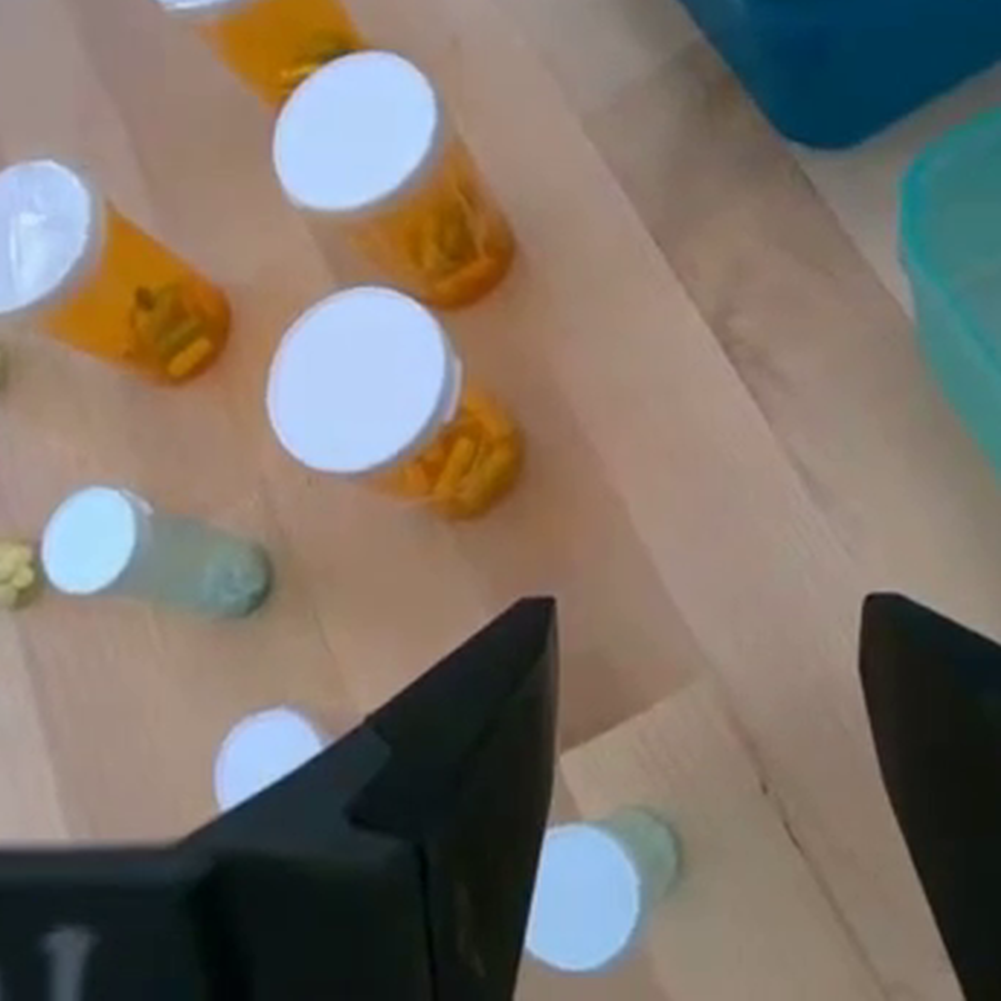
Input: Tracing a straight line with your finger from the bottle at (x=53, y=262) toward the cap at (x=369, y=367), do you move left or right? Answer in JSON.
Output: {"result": "right"}
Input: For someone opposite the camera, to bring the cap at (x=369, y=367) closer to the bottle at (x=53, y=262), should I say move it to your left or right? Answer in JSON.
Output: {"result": "right"}
